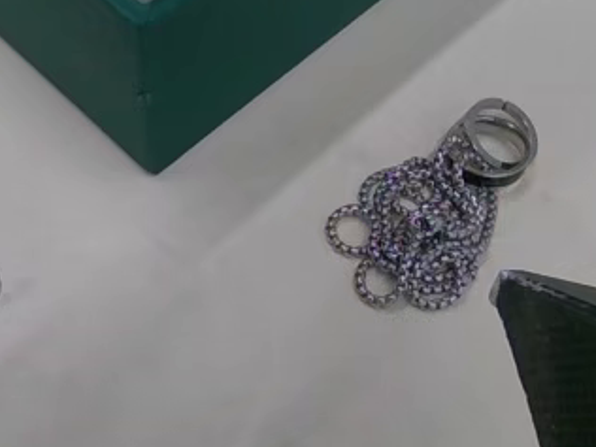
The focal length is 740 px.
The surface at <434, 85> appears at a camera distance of 22.1 centimeters.
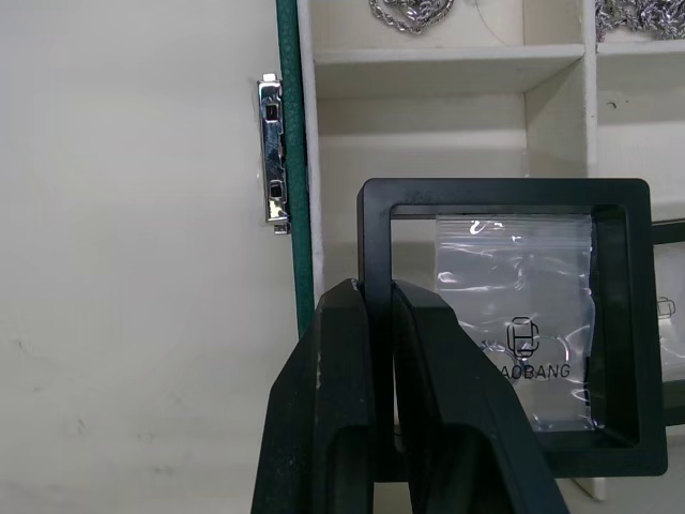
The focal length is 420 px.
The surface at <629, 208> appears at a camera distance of 9.7 centimeters.
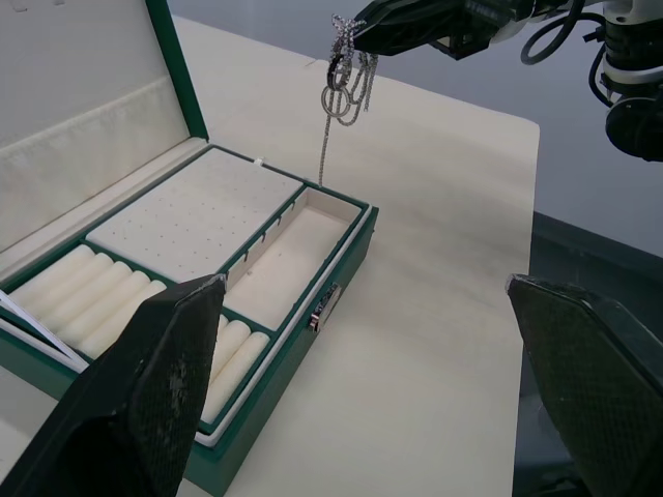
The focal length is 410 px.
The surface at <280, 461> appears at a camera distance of 24.2 centimeters.
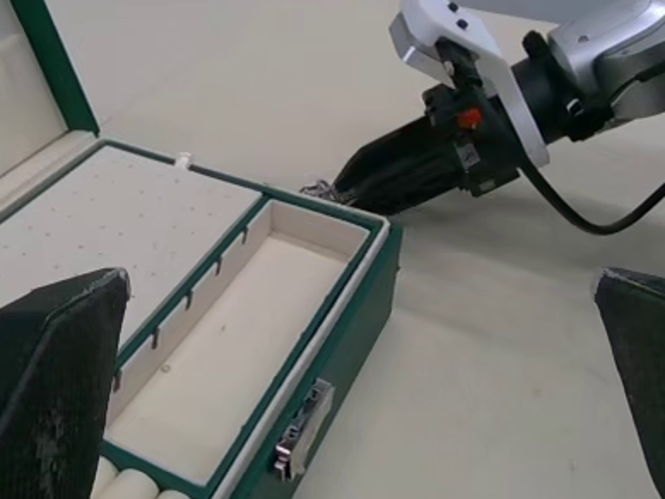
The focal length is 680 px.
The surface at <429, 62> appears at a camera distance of 32.4 centimeters.
